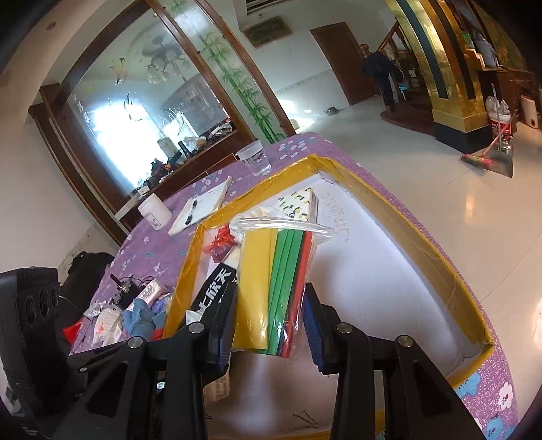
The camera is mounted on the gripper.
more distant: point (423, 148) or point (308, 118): point (308, 118)
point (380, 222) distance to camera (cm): 17.3
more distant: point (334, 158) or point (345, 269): point (334, 158)
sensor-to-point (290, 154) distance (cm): 52.8
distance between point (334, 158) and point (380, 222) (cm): 24.5
